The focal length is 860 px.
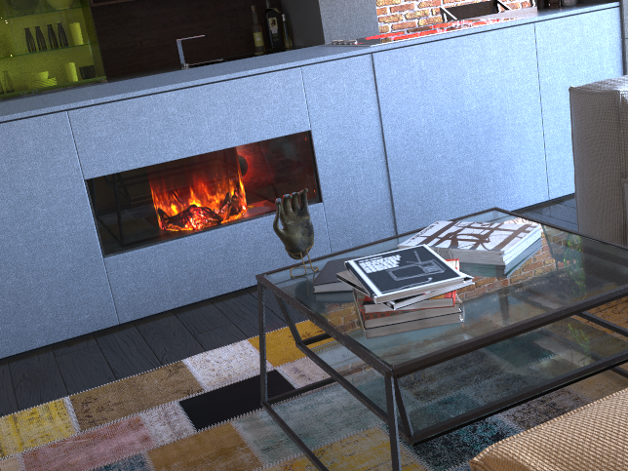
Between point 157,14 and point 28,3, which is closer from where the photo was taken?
point 28,3

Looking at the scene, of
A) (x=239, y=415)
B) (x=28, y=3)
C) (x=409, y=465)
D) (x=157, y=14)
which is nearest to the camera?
(x=409, y=465)

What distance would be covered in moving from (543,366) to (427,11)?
529 cm

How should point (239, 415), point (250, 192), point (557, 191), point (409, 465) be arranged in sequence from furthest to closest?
point (557, 191) > point (250, 192) > point (239, 415) > point (409, 465)

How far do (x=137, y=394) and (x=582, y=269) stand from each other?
4.65ft

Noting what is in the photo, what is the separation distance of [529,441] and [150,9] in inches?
206

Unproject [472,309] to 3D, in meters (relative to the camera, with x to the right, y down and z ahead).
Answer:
(0.34, 0.16, 1.84)

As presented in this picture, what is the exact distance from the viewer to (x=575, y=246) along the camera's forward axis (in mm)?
2109

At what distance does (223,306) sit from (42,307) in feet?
2.12

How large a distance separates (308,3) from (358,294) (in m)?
4.34

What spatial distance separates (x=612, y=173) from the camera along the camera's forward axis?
286 cm

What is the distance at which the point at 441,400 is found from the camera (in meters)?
1.91

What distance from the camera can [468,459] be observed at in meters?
2.00

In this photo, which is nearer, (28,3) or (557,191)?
(557,191)

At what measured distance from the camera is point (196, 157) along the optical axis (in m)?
3.28

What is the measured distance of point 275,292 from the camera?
2.16 m

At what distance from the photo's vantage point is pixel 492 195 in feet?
12.5

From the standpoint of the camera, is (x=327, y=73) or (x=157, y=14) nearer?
(x=327, y=73)

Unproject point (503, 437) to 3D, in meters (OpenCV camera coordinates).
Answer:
(0.46, 0.49, 2.07)

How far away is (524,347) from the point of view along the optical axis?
6.88 ft

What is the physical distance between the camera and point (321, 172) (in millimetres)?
3471

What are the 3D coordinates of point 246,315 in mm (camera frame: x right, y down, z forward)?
(-247, 293, 3190)

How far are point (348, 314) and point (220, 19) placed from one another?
4.68 meters
